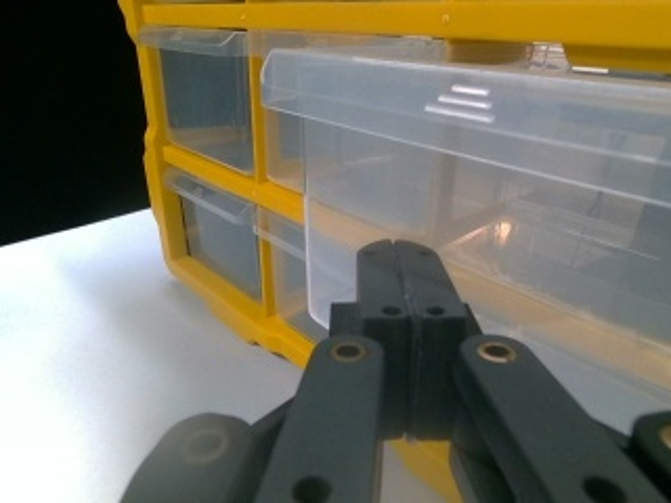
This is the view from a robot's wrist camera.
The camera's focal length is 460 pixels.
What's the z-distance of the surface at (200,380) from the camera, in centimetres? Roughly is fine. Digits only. 29
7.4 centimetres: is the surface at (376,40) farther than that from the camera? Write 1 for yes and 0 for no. 1
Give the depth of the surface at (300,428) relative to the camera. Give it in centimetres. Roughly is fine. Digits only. 6
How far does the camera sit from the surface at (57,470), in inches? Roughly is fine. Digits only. 9
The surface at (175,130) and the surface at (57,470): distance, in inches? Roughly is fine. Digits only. 9
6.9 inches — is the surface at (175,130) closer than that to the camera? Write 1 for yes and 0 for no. 0
